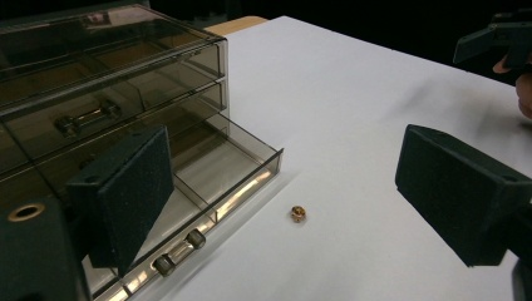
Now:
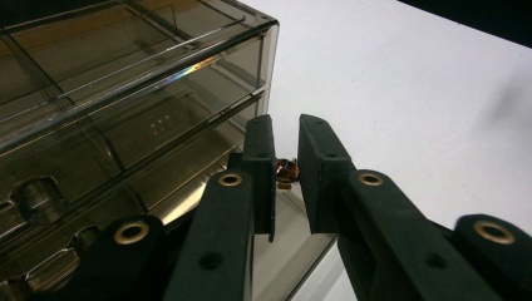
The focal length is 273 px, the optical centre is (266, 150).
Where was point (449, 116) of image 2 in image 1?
[371, 107]
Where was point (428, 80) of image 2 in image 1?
[360, 86]
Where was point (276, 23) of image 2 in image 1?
[225, 39]
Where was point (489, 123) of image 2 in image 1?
[400, 111]
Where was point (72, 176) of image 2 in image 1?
[122, 105]
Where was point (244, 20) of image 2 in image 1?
[207, 38]
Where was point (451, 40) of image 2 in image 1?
[383, 60]
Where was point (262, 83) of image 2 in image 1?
[222, 75]
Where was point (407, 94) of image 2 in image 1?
[342, 95]
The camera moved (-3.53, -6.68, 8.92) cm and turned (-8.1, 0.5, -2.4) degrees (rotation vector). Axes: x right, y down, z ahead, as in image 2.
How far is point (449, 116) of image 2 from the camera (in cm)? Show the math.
Match in image 1: (371, 107)
Lens distortion: small
Without the rotation = (371, 107) rotated by (8.1, -0.5, 2.4) degrees = (374, 71)
Shift in x = 374 − 449 = -75 px
Pixels from centre = 374 − 266 = 108 px
Depth = (focal length × move right − pixels from centre × move ahead) / shift = (273 × (-3.53) − 108 × 8.92) / (-75) = (-963.69 − 963.36) / (-75) = -1927.05 / (-75) = 25.7 cm
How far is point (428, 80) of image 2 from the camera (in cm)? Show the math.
Match in image 1: (360, 86)
Lens distortion: small
Without the rotation = (360, 86) rotated by (8.1, -0.5, 2.4) degrees = (365, 48)
Shift in x = 365 − 428 = -63 px
Pixels from centre = 365 − 266 = 99 px
Depth = (focal length × move right − pixels from centre × move ahead) / shift = (273 × (-3.53) − 99 × 8.92) / (-63) = (-963.69 − 883.08) / (-63) = -1846.77 / (-63) = 29.3 cm
